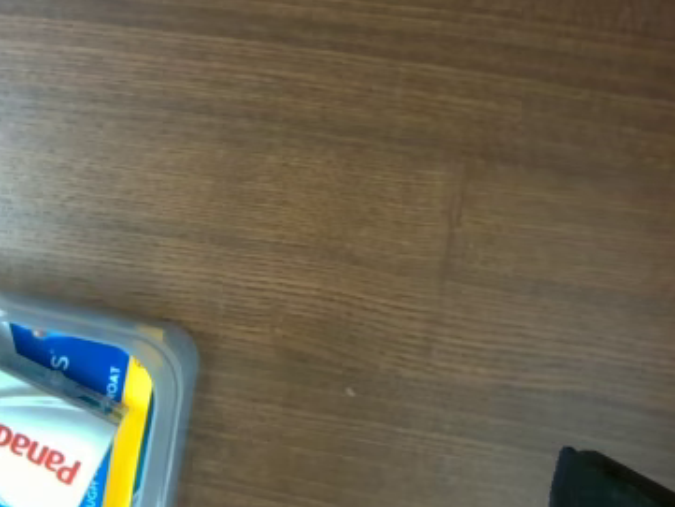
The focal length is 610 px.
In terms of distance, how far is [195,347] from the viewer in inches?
11.32

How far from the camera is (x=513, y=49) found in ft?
0.96

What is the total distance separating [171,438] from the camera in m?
0.28

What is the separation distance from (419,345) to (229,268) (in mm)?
97

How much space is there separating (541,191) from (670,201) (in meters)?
0.06

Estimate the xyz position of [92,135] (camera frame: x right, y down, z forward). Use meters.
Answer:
(-0.120, -0.058, 0.286)

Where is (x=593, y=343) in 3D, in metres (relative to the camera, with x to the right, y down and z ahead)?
(0.117, 0.041, 0.292)

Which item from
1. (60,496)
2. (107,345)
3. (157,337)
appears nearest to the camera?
(60,496)

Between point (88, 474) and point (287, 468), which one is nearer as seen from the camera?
point (88, 474)

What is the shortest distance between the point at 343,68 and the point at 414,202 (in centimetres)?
7.2

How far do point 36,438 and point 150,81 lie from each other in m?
0.17

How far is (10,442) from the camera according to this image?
0.730 feet

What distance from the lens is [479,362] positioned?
291 mm

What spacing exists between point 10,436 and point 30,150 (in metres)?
0.14

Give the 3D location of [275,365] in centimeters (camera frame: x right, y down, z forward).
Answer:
(-3.0, 5.3, 28.8)

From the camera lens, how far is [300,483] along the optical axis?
288 millimetres

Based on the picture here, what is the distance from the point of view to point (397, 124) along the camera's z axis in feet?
0.95

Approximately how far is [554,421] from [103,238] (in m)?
0.23

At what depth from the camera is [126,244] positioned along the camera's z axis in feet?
0.94

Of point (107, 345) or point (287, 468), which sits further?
point (287, 468)

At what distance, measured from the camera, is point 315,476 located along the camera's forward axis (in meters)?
0.29

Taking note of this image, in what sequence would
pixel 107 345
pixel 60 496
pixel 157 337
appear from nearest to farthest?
1. pixel 60 496
2. pixel 107 345
3. pixel 157 337

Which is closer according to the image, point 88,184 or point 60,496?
point 60,496
